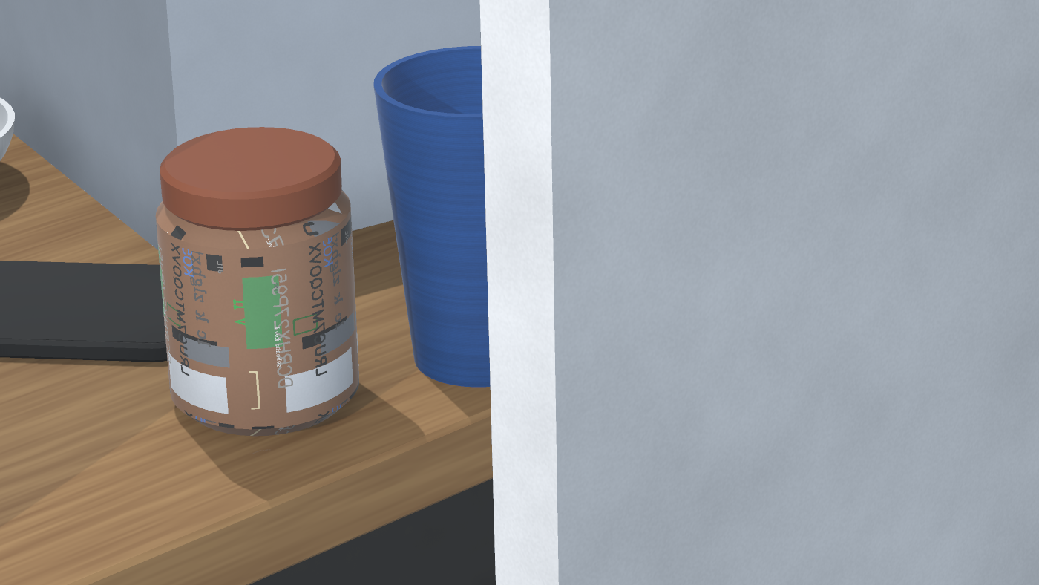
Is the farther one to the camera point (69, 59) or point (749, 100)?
point (69, 59)

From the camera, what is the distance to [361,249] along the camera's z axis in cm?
117.3

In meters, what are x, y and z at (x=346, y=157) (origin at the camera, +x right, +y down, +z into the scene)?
(-0.073, -0.057, 1.176)

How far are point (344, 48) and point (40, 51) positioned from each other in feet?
0.543

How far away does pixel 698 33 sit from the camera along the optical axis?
541mm

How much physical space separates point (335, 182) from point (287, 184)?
0.023 m

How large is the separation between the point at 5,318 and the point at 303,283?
163mm

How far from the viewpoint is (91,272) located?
3.736 feet

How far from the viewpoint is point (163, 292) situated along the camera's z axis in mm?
1019

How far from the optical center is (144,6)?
44.30 inches

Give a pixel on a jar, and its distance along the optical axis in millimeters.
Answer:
(257, 280), 991 millimeters

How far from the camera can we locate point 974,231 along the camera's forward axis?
62.1 cm

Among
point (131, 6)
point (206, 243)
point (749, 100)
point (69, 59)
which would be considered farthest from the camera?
point (69, 59)

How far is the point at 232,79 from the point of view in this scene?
3.718ft

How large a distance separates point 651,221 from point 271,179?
18.03 inches

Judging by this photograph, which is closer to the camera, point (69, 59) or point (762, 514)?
point (762, 514)

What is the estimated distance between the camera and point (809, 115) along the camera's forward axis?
57.0 cm

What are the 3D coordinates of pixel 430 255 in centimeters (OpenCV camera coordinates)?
(-3.3, -1.4, 103.3)
